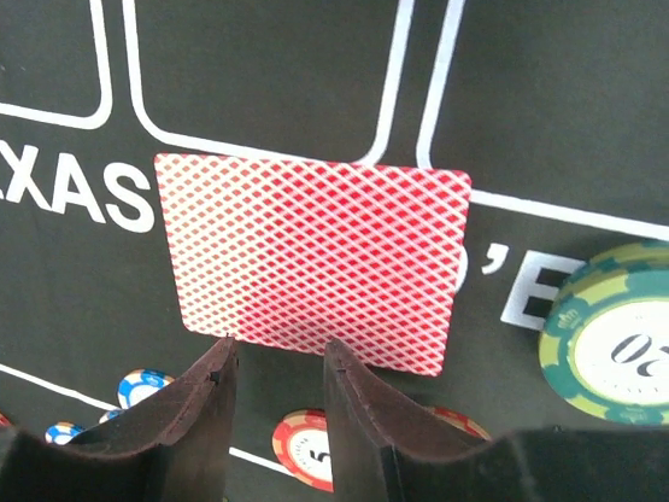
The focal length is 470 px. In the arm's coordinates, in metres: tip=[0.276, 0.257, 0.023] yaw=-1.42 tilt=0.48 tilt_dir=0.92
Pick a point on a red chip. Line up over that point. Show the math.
Red chip: pixel (306, 447)
Where the gripper would land: (286, 338)
Offset right in the image ≈ 0.009 m
Offset up in the image ≈ -0.047 m
Image right, in the arm's axes = (cos(yaw), sin(yaw)) = (cos(-1.42), sin(-1.42)) = (0.150, -0.989)
Image up, in the arm's axes = (-sin(yaw), cos(yaw)) = (0.989, 0.150)
Move = offset right * image right + offset up * image up = 0.009 * (0.150, -0.989) + (-0.047) * (0.989, 0.150) = (-0.045, -0.016) m
Goal = tip + move = (0.276, 0.257) + (-0.045, -0.016) = (0.231, 0.241) m
Length of the move = sqrt((-0.045)^2 + (-0.016)^2) = 0.048 m
Already lined up (within 0.02 m)? 0.048 >= 0.02, so no
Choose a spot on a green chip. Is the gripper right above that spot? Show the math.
Green chip: pixel (616, 350)
Where the gripper would land: (286, 338)
Offset right in the image ≈ 0.081 m
Offset up in the image ≈ 0.030 m (measured in the arm's xy plane; from this camera angle, the point appears below the landing spot)
Image right, in the arm's axes = (cos(yaw), sin(yaw)) = (cos(-1.42), sin(-1.42)) = (0.150, -0.989)
Image up, in the arm's axes = (-sin(yaw), cos(yaw)) = (0.989, 0.150)
Move = offset right * image right + offset up * image up = 0.081 * (0.150, -0.989) + 0.030 * (0.989, 0.150) = (0.042, -0.076) m
Goal = tip + move = (0.276, 0.257) + (0.042, -0.076) = (0.318, 0.181) m
Length of the move = sqrt(0.042^2 + (-0.076)^2) = 0.087 m
Lined up (within 0.02 m)? 0.087 >= 0.02, so no
